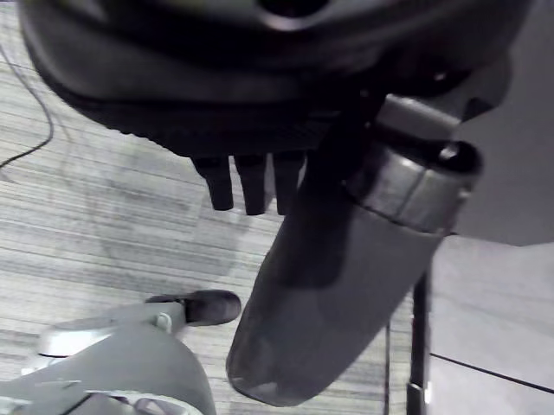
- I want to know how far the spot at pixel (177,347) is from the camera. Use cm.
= 21.6
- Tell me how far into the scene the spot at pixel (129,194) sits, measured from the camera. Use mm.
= 625
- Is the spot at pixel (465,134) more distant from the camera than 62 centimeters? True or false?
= False
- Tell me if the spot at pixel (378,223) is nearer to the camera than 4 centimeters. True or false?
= False
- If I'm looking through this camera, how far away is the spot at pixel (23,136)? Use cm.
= 61.1
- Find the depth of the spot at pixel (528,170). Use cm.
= 27.8
